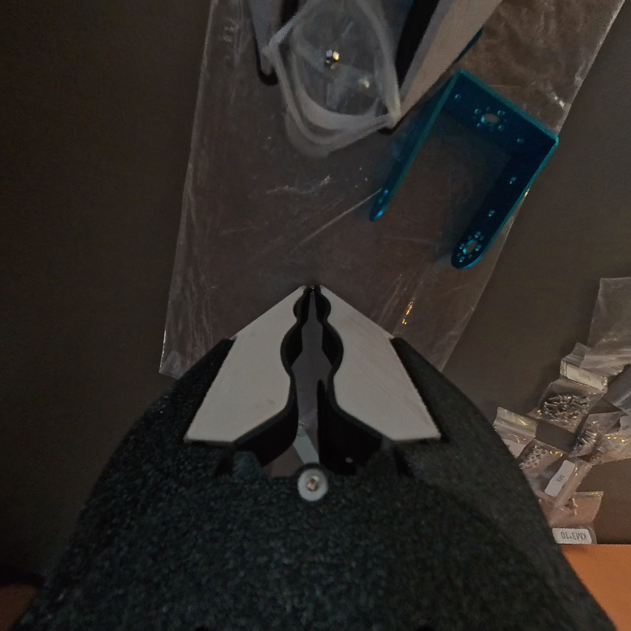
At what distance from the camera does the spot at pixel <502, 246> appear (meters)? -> 0.152 meters.
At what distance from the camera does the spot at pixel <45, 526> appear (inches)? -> 7.6 inches.
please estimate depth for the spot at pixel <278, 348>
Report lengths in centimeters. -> 9.1 centimeters.
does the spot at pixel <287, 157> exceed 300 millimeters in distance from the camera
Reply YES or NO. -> NO.
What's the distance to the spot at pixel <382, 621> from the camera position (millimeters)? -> 37 millimeters.
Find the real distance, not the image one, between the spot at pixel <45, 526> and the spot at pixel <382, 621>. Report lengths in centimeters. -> 28.3 centimeters.
